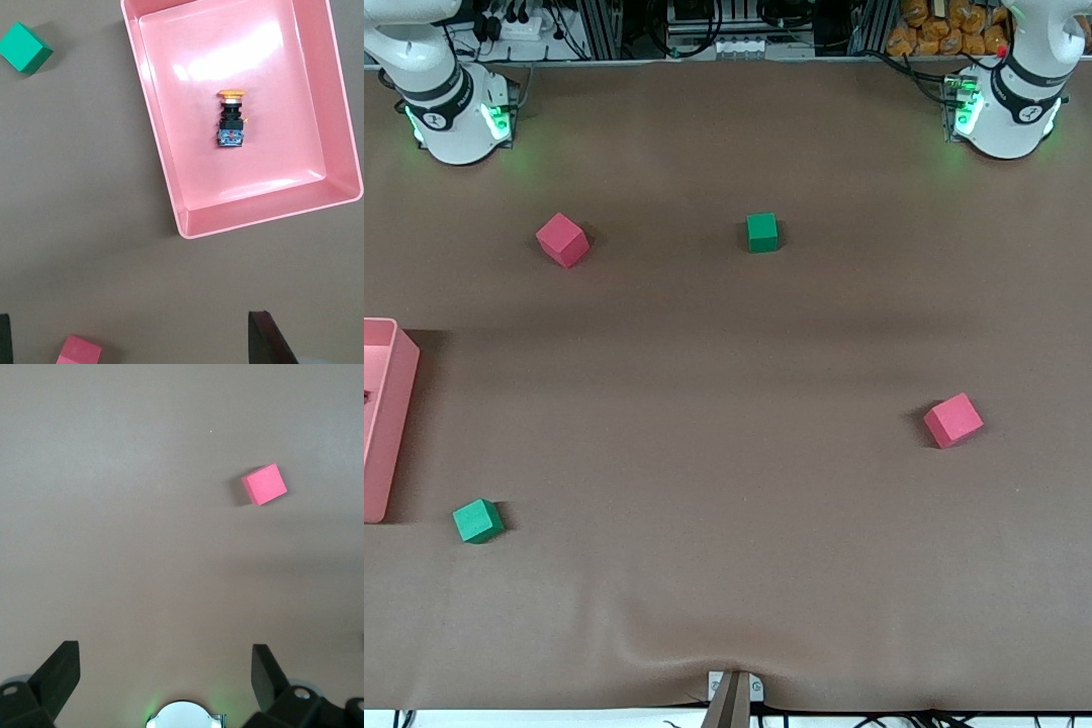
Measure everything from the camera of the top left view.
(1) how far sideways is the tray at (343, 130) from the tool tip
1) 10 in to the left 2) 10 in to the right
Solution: 2
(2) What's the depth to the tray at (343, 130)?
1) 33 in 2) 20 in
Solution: 2
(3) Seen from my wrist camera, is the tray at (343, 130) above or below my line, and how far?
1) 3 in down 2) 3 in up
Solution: 2
